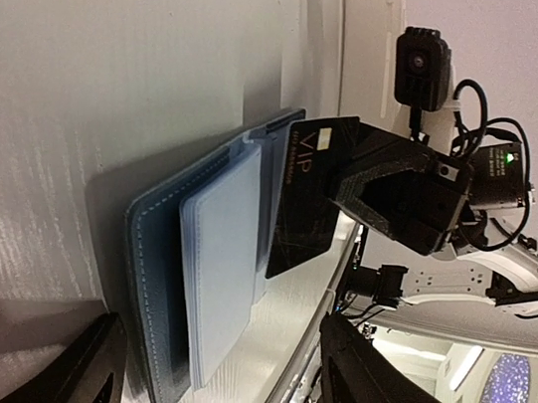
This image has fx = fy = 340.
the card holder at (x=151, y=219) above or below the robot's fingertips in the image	Above.
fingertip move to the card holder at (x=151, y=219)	0.018 m left / 0.034 m up / 0.012 m forward.
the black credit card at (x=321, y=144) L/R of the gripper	Right.
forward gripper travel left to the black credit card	0.088 m.
